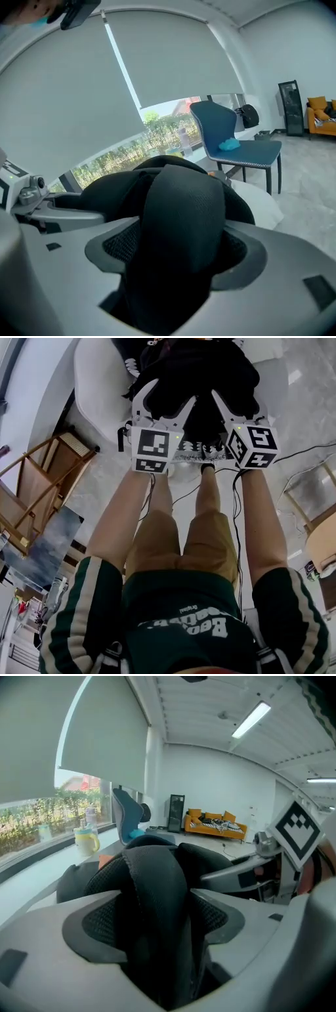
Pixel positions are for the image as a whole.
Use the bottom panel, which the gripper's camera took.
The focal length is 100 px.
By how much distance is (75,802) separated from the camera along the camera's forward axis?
2.156 ft

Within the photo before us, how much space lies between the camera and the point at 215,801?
3003 millimetres

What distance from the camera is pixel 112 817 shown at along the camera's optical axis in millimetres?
1243

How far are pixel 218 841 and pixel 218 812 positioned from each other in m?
1.120

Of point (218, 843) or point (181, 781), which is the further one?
point (181, 781)

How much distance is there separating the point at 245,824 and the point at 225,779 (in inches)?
67.16

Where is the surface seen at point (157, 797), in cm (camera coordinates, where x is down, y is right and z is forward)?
(-121.8, -26.7, 244.0)

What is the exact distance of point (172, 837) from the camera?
1.026 meters

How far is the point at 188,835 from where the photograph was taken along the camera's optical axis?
2911mm

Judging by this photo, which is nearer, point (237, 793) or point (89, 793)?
point (89, 793)

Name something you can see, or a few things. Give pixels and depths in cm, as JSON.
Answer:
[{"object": "yellow mug", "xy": [87, 840], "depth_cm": 48.5}]

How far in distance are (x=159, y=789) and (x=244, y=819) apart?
3.098 metres

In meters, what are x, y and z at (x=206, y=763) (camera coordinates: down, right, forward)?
(-2.570, 1.305, 2.605)

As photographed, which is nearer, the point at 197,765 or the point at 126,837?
the point at 126,837

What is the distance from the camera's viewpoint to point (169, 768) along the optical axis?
8.979 ft

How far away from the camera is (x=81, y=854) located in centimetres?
48.6

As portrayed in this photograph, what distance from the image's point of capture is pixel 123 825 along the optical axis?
692 millimetres

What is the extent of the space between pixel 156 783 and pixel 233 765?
2.838m
